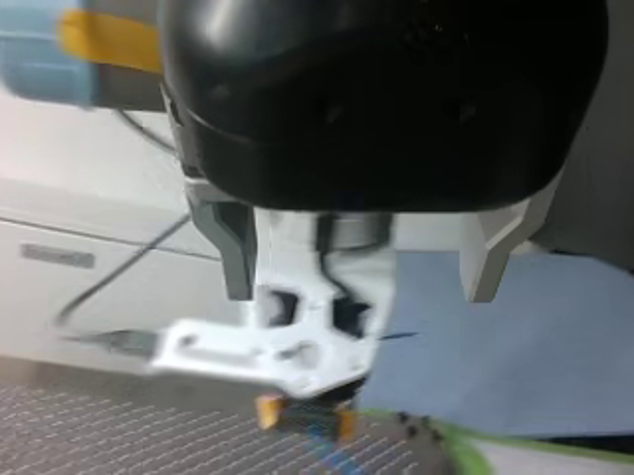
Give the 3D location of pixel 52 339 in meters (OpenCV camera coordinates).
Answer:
(-0.470, 0.181, 1.067)

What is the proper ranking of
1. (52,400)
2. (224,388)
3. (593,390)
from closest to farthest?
(52,400) → (224,388) → (593,390)

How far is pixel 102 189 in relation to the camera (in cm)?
118.2

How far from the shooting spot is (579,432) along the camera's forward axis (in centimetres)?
73.2

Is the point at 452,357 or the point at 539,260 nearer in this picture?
the point at 452,357

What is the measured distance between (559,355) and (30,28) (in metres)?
0.831

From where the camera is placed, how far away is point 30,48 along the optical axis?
227 mm

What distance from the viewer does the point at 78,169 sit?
117.4 cm

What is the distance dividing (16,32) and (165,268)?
2.863 feet

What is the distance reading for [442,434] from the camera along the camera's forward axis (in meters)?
0.667

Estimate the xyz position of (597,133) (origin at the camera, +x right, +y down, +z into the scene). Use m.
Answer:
(0.555, -0.206, 1.206)

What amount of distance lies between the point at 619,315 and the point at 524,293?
0.150 metres

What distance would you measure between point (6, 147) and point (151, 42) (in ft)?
3.500

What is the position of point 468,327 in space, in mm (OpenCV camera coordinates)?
(232, 138, 919)

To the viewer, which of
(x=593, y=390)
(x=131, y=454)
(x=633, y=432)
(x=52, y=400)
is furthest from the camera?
(x=593, y=390)

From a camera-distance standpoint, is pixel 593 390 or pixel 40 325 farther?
pixel 40 325

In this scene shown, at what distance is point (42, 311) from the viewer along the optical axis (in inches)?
41.47

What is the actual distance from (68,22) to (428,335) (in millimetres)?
749

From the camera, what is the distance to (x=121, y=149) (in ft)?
3.842

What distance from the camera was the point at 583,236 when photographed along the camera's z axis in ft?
3.998

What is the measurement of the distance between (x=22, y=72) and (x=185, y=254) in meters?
0.853

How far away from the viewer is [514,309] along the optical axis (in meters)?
0.976
